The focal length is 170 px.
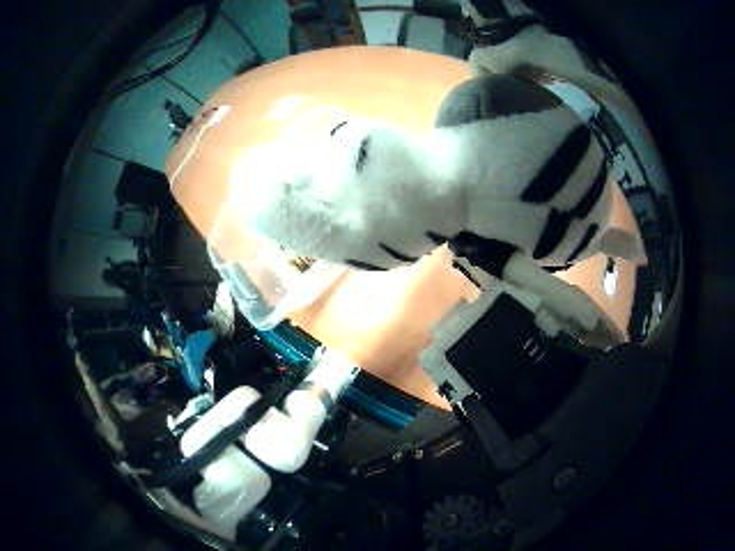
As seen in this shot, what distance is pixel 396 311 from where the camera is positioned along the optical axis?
0.426m

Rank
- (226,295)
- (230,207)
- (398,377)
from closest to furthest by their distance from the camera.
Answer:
(230,207)
(398,377)
(226,295)

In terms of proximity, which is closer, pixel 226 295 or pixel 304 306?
pixel 304 306

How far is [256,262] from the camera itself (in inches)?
18.67

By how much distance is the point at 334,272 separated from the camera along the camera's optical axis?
1.368 ft

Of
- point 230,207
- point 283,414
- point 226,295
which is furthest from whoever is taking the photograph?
point 226,295

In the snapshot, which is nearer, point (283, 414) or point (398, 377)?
point (283, 414)

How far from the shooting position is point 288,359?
515 mm

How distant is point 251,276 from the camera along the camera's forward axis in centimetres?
39.8

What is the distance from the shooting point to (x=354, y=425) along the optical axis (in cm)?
58.6

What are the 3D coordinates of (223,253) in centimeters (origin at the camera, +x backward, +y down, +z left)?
(-37.6, -4.6, 37.3)

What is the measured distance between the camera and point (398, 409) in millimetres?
439

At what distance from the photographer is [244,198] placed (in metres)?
0.350

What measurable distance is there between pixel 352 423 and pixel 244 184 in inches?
36.11

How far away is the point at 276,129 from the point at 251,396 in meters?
0.903

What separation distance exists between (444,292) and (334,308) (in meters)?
0.289

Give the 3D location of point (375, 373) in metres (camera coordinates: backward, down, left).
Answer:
(-0.425, 0.276, -0.029)

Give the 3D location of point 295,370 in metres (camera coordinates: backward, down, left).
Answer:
(-0.494, 0.327, 0.228)

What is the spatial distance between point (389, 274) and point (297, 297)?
0.770 ft

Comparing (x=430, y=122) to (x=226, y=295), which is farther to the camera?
(x=226, y=295)

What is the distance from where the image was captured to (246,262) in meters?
0.435

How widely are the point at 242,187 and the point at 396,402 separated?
28.35 inches

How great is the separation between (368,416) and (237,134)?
1.378 metres
